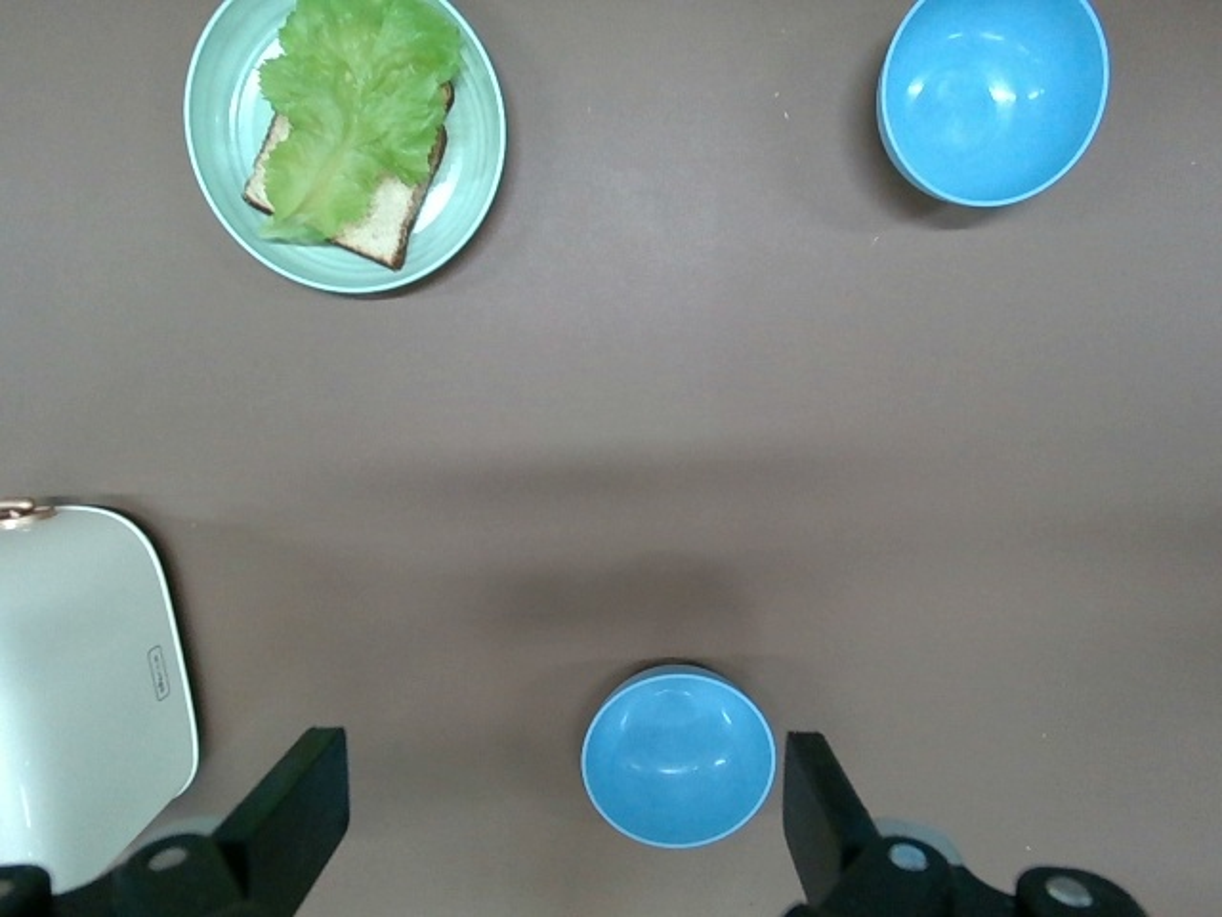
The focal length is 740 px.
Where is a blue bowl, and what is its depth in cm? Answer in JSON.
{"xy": [680, 749], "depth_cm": 55.6}
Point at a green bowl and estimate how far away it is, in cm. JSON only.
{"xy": [226, 113], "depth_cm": 46.6}
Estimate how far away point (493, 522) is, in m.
0.533
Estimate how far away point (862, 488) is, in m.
0.529
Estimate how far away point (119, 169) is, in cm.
48.3
